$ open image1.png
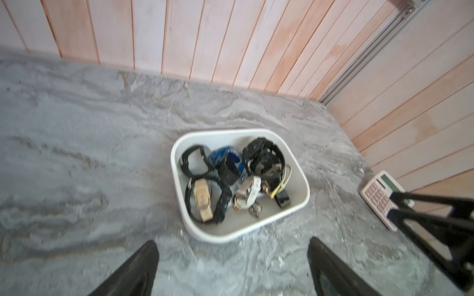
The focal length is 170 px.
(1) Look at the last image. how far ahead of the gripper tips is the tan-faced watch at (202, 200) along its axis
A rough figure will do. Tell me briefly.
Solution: Close to 0.11 metres.
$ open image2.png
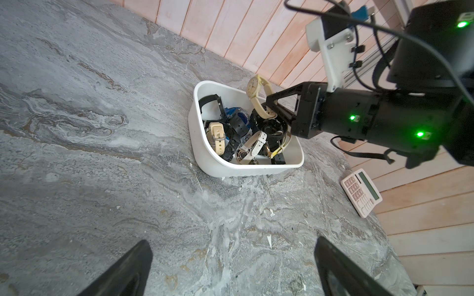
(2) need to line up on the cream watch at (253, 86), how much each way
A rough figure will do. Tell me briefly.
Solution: About 0.03 metres to the right and 0.06 metres up.
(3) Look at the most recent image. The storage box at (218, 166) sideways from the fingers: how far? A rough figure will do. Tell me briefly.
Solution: Should be 0.02 metres to the left.
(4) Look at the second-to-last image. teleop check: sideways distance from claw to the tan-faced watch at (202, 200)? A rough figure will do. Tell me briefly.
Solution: Probably 0.04 metres to the left.
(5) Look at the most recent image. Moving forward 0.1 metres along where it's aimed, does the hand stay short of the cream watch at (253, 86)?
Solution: yes
